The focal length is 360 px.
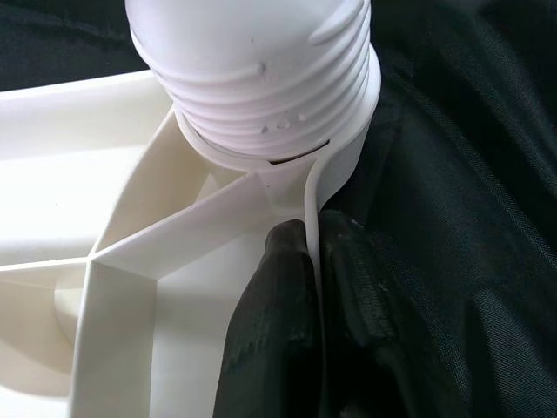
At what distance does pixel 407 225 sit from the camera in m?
0.116

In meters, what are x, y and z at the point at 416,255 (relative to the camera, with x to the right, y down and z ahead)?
(0.043, 0.015, 0.112)

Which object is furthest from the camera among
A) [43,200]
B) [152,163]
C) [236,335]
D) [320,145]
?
[43,200]

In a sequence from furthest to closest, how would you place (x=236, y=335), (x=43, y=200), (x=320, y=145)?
1. (x=43, y=200)
2. (x=320, y=145)
3. (x=236, y=335)

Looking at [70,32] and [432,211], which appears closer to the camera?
[432,211]

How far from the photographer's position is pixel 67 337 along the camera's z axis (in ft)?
0.444

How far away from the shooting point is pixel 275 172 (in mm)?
96

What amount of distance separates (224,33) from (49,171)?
0.491ft

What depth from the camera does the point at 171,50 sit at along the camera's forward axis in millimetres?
69

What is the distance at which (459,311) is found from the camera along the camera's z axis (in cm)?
10.5

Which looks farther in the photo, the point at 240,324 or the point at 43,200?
the point at 43,200

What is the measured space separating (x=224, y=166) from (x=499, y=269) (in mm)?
88

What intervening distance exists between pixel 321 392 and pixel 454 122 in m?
0.101

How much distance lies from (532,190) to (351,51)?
0.081m

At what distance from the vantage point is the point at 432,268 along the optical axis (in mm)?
110

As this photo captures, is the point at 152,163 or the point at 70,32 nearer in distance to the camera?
the point at 152,163

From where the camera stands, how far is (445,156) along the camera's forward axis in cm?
12.0

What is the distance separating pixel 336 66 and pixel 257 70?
0.054ft

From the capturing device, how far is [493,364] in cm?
9.9

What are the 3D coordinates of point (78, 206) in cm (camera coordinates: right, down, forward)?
(-9.3, 0.0, 16.2)

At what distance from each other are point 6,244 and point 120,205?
9.0 centimetres

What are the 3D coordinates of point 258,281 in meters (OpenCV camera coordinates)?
(-0.004, 0.014, 0.068)

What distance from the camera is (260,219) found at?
0.123m
